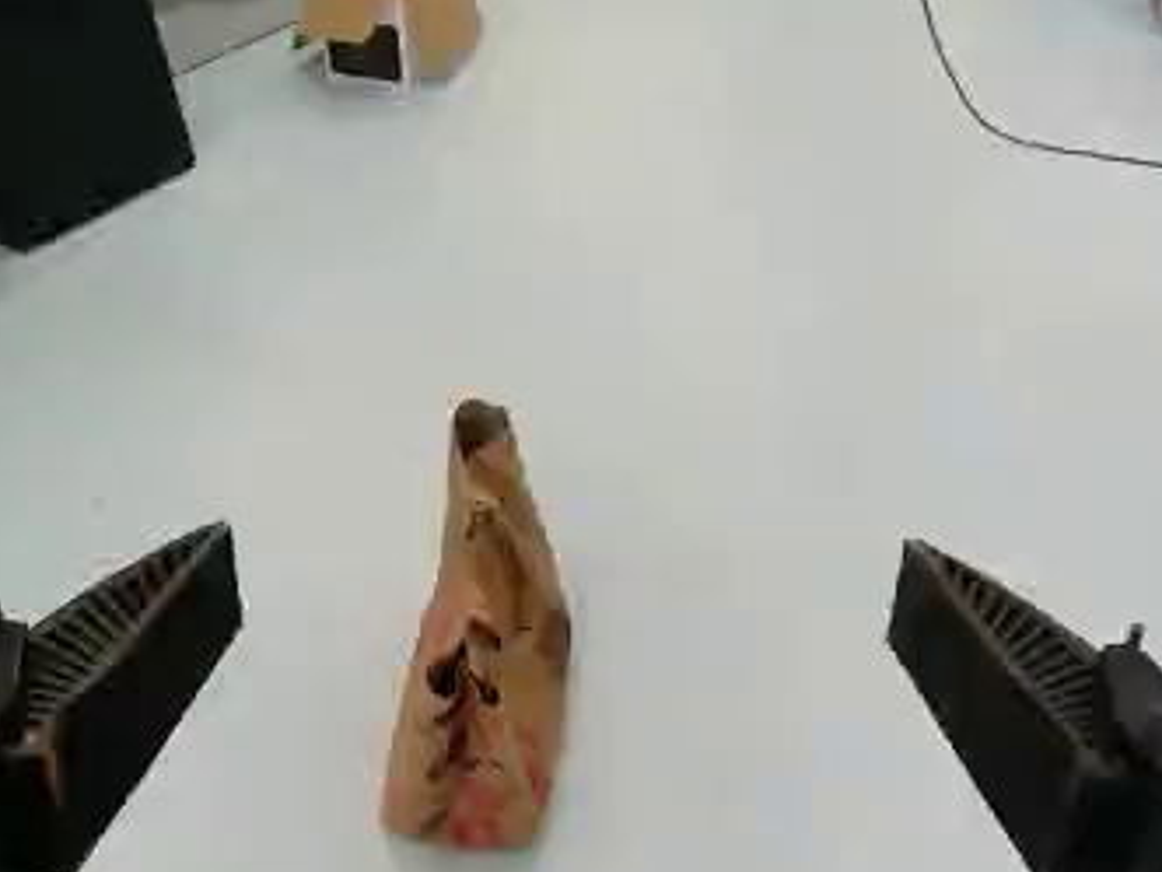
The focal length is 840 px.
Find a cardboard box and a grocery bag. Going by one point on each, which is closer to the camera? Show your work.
Cardboard box: pixel (400, 19), depth ≈ 223.4 cm
Grocery bag: pixel (481, 684), depth ≈ 78.4 cm
Depths: 78.4 < 223.4
Answer: grocery bag
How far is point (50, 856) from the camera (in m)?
0.12
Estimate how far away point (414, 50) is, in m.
2.34
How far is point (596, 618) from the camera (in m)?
1.11
